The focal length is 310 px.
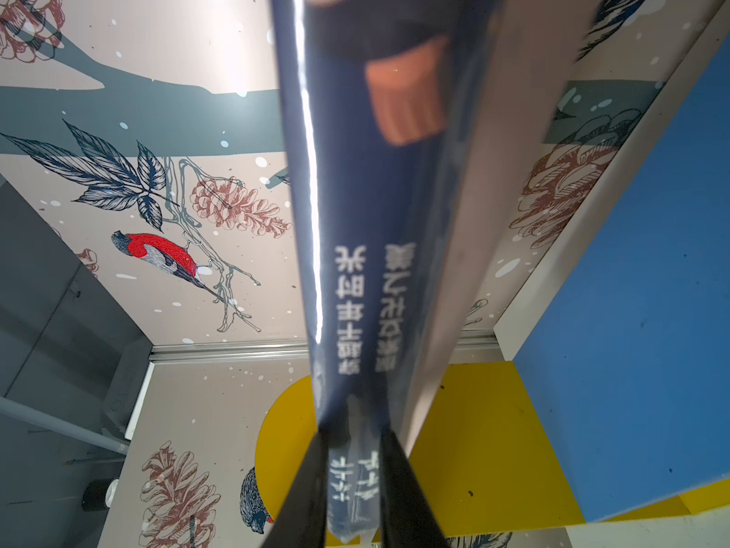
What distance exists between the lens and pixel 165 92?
387 millimetres

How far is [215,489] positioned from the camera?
67.9 centimetres

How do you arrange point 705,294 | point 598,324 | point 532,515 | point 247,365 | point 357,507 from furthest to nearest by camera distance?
point 247,365, point 532,515, point 598,324, point 705,294, point 357,507

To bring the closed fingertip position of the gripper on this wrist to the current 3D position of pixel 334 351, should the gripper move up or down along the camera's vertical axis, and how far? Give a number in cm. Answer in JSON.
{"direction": "up", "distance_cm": 3.1}

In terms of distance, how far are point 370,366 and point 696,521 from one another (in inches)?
22.56

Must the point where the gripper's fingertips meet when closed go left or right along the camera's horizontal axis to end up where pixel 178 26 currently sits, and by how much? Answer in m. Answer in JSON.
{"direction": "left", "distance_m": 0.207}

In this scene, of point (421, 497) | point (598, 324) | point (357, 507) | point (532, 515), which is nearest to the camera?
point (421, 497)

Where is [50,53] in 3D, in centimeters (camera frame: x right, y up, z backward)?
(-37.1, 24.3, -34.5)

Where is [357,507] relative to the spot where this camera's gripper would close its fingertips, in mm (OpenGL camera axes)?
(1, -38, -29)

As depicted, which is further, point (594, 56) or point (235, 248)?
point (235, 248)

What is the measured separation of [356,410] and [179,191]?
537 millimetres

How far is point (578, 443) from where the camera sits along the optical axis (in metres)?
0.38

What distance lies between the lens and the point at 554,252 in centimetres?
63.2

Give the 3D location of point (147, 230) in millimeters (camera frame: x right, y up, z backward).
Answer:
(-400, 74, -550)

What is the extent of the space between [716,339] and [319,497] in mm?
323

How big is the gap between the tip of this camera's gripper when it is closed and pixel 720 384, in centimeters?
30.8

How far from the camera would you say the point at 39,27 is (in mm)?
328

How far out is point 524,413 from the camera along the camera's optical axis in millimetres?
456

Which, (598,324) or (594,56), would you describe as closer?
(598,324)

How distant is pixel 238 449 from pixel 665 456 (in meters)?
0.76

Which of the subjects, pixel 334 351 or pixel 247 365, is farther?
pixel 247 365

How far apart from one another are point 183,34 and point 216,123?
100mm

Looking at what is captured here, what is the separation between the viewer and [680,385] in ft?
0.88

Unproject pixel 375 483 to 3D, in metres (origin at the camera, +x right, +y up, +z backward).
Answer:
(0.003, -0.067, -0.106)

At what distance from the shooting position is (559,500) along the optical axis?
1.274 ft

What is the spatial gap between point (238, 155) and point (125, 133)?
15.3cm

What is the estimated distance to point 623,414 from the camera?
1.050 feet
